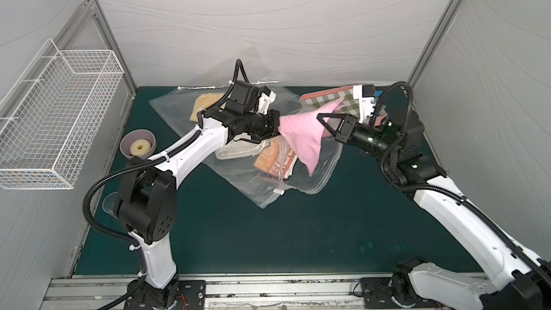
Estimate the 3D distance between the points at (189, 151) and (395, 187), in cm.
40.8
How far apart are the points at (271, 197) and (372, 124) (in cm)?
33.1
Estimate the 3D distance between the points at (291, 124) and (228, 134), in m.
0.186
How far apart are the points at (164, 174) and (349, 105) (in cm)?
86.9
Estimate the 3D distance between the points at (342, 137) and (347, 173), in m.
0.393
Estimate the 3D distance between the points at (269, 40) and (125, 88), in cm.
64.4
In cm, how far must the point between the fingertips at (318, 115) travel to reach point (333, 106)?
4.3
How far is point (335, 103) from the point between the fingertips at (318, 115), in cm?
5.0
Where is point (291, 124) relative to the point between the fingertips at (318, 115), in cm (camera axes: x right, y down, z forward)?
-6.6, 2.4, 2.2
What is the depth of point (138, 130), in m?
1.015
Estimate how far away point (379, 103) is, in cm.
66.6
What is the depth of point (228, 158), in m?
1.014
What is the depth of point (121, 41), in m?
1.087
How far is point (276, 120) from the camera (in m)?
0.768
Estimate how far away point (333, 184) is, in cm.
92.4
